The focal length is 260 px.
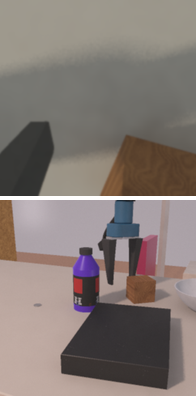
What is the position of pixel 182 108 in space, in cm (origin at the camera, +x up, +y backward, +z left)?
(-0.6, -13.4, -4.5)

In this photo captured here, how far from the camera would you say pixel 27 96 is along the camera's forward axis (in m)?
0.14

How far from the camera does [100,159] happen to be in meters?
0.16

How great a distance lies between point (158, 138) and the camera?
147mm

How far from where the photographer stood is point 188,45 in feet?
0.38

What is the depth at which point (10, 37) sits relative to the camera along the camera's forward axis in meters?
0.13

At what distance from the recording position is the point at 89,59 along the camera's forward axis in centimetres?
12.6

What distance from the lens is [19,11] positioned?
11.8 centimetres

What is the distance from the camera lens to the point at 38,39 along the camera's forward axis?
124 millimetres

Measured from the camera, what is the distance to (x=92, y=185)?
176 millimetres
